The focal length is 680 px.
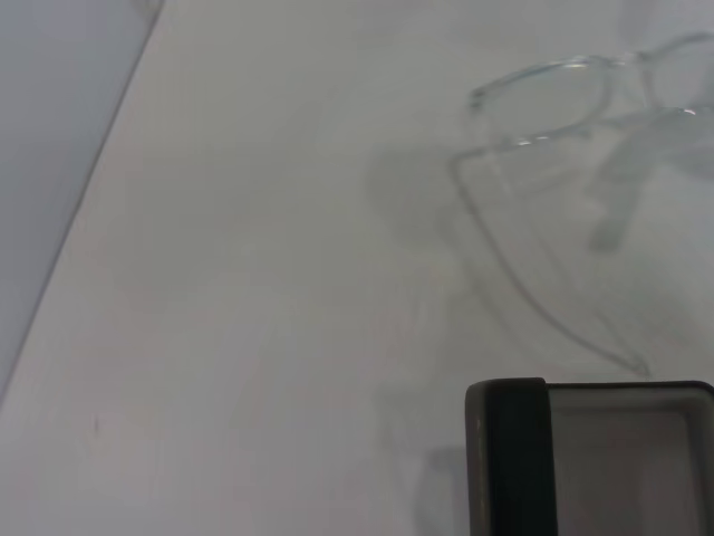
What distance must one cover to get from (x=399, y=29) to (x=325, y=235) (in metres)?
0.142

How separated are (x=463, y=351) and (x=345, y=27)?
22.8 cm

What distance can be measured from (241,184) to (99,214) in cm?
9.5

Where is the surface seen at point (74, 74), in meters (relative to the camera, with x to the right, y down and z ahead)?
(-0.166, -0.119, 0.414)

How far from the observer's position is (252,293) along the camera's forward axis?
0.368 metres

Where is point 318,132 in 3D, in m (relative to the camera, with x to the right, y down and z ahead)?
(-0.018, -0.082, 0.399)

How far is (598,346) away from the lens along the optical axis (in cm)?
29.7

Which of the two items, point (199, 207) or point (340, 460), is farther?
point (199, 207)

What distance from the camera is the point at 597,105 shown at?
13.79 inches

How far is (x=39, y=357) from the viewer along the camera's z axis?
39.2cm

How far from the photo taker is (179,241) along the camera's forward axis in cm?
39.7

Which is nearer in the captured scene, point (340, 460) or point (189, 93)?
point (340, 460)

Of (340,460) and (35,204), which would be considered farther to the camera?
(35,204)

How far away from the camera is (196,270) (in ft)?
1.261

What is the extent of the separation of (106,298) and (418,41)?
9.34 inches

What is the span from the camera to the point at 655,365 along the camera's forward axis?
11.31 inches

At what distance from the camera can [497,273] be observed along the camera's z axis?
1.069ft
